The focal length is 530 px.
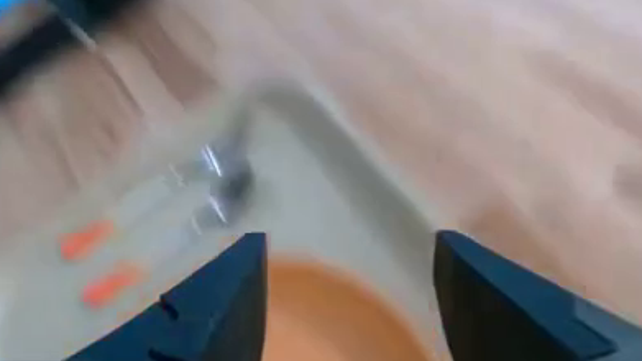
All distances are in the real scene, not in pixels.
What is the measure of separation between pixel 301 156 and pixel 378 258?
110 millimetres

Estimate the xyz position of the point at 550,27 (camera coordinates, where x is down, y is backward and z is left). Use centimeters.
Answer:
(-12.2, -42.1, -18.2)

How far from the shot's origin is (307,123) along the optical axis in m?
0.443

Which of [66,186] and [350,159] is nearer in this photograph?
[350,159]

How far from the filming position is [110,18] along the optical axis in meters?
0.613

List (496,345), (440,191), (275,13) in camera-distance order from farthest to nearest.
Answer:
(275,13) > (440,191) > (496,345)

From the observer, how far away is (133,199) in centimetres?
46.3

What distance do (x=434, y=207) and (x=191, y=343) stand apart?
1.051 feet

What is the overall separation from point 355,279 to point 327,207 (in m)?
0.069

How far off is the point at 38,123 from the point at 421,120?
1.333ft

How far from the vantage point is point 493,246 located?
13.79 inches

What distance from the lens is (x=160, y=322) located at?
6.7 centimetres

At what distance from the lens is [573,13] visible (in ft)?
1.376

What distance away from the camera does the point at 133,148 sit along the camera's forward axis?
491 mm

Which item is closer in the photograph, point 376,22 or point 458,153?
point 458,153

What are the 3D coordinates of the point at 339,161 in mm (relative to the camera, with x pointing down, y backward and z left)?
(-15, -417, -14)

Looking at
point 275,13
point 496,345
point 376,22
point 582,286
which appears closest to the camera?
point 496,345

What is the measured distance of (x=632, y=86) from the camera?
375mm

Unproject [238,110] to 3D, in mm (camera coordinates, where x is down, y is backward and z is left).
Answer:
(-62, -473, 73)

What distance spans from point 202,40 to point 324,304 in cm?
31.9

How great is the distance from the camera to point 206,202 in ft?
1.432

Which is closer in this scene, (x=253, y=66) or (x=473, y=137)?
(x=473, y=137)

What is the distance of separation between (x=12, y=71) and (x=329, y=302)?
48.3 centimetres
